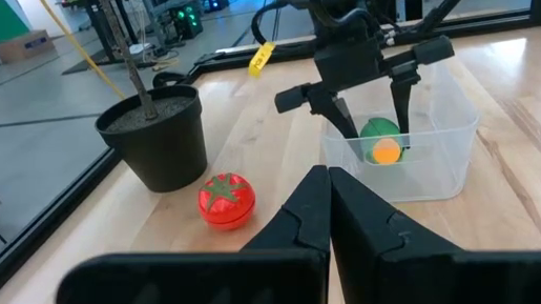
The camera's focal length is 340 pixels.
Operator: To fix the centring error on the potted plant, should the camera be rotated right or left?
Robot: left
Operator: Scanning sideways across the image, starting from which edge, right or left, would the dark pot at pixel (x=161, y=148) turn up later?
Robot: right
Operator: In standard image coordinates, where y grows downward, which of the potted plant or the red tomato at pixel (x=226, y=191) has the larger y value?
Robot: the red tomato
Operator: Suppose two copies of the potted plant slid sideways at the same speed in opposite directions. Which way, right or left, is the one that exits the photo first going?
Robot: left
